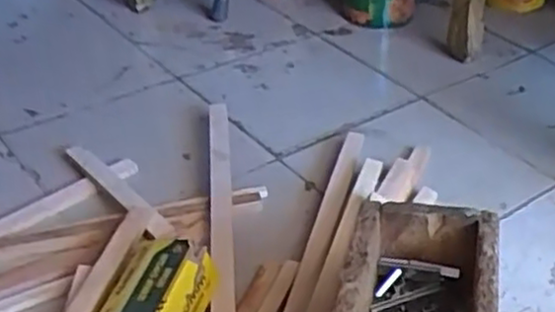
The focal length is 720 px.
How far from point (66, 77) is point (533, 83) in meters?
0.785

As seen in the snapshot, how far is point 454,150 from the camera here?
3.463 feet

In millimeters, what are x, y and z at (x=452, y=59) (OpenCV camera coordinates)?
(314, -173, 1271)

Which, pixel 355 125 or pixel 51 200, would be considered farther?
pixel 355 125

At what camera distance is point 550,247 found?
89.7 centimetres

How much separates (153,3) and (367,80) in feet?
1.415

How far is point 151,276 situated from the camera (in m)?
0.780

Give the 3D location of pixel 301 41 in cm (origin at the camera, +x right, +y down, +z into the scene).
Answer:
(4.7, -20.4, 131.7)

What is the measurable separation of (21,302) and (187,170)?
295mm

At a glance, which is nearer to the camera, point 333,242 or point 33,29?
point 333,242

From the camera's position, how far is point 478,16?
1.249 metres

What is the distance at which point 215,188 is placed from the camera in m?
0.979

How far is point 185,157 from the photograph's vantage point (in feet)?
3.465

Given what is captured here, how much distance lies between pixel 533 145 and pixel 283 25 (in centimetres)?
52.0

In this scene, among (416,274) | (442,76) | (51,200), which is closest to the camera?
(416,274)

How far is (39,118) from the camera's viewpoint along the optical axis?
1133mm

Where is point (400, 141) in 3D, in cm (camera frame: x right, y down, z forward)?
(18.8, -2.2, 109.2)

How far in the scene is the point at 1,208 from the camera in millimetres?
987

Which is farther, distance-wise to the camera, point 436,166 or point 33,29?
point 33,29

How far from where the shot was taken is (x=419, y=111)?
116.0cm

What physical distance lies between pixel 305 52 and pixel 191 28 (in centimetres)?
21.8

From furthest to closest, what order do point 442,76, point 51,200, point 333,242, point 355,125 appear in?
1. point 442,76
2. point 355,125
3. point 51,200
4. point 333,242

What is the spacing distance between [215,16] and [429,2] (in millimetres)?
429
